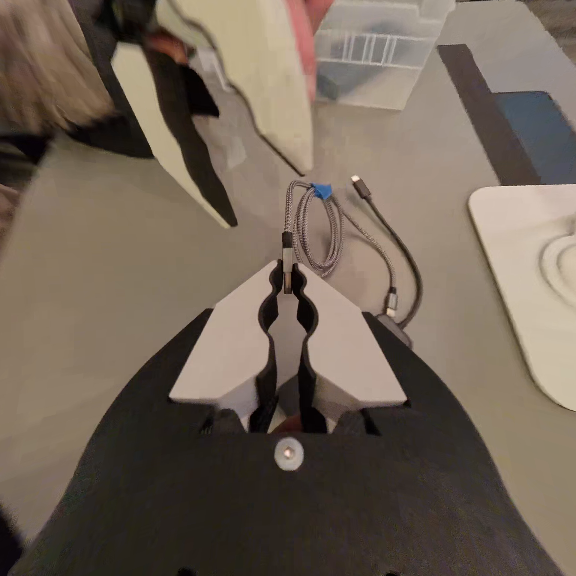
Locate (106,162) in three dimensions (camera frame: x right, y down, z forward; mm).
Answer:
(-240, -166, 320)

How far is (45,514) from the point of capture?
17.9 cm

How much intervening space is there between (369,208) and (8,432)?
0.394 metres

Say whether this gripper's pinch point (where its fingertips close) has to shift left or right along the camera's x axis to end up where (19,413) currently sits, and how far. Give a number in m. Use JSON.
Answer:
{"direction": "left", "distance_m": 0.229}

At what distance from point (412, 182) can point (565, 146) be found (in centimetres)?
20.1

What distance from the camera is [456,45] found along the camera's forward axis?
1.288ft

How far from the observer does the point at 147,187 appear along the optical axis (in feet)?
0.987

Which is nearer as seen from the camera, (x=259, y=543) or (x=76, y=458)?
(x=259, y=543)

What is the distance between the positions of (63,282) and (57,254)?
1.54 inches

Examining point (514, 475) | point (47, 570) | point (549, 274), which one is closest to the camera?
point (47, 570)

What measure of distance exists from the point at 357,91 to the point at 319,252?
24.7cm

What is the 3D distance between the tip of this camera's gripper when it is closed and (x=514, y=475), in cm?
22.2

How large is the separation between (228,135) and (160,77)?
24.9 cm

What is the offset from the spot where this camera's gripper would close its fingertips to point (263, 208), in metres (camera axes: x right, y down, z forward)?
(-0.028, -0.078, 0.128)

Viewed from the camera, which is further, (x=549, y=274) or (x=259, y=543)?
(x=549, y=274)

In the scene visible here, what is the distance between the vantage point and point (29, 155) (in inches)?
19.64

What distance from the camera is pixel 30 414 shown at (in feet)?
0.675

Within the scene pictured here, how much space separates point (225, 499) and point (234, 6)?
0.447ft

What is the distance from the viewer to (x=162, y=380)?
68 millimetres

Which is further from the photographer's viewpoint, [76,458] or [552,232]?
[552,232]

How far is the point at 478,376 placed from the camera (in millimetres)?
201

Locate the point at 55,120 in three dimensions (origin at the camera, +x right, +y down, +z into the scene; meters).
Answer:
(-0.290, -0.209, 0.302)

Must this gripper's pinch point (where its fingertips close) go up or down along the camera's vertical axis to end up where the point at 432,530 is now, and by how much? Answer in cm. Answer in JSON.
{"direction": "down", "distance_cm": 5.5}

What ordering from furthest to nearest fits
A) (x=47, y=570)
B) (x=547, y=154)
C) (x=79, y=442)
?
(x=547, y=154) > (x=79, y=442) > (x=47, y=570)

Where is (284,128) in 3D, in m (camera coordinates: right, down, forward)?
(-0.001, -0.061, 0.092)

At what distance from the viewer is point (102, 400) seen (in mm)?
208

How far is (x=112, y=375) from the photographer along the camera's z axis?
0.215 meters
